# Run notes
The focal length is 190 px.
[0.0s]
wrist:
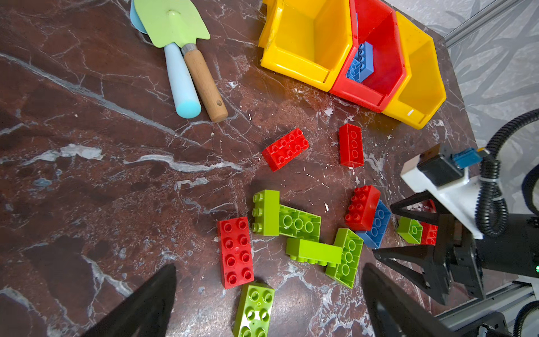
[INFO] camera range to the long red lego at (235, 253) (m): 0.20
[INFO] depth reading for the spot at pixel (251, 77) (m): 0.29
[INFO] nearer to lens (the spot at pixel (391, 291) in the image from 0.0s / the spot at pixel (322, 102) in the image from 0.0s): spot at pixel (391, 291) in the image from 0.0s
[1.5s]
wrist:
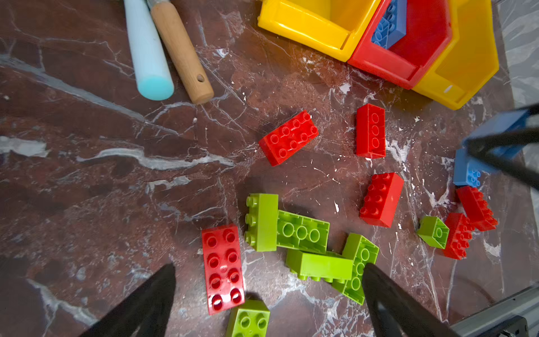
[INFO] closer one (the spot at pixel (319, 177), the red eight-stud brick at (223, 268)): red eight-stud brick at (223, 268)
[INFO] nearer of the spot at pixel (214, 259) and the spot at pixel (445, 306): spot at pixel (214, 259)
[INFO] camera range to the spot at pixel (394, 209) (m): 0.24
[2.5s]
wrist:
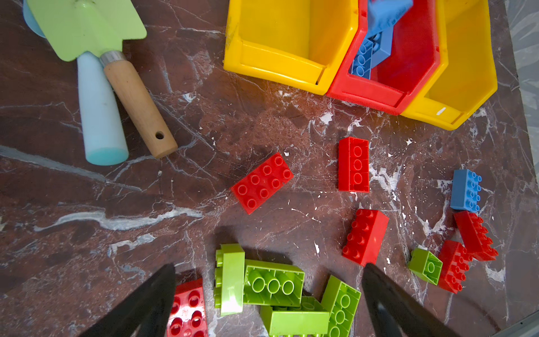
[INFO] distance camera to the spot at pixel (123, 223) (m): 0.17
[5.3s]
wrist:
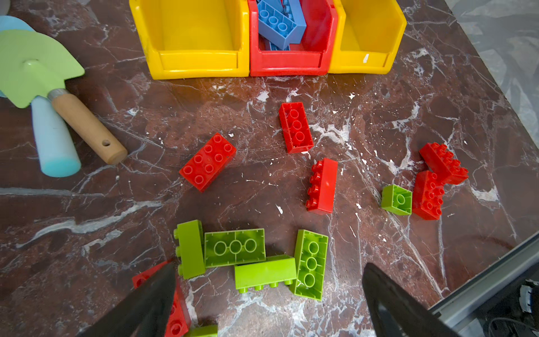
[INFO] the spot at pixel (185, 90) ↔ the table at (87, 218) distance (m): 0.18
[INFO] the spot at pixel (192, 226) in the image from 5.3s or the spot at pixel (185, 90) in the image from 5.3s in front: spot at pixel (192, 226) in the image from 5.3s
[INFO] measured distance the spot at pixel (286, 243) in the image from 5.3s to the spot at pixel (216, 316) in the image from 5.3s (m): 0.10
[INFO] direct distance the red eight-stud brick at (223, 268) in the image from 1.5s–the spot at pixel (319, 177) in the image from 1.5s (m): 0.14
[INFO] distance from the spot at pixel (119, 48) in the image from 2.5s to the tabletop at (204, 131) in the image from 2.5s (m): 0.09
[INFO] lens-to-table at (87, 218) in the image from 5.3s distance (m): 0.20
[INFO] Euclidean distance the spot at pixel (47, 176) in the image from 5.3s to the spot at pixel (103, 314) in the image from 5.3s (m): 0.15
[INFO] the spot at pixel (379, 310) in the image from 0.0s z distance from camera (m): 0.08
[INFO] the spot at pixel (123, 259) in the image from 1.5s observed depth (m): 0.16
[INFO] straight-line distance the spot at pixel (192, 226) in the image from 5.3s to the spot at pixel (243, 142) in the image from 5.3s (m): 0.12
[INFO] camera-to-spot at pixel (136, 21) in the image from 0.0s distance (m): 0.22
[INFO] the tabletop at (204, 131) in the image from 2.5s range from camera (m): 0.20
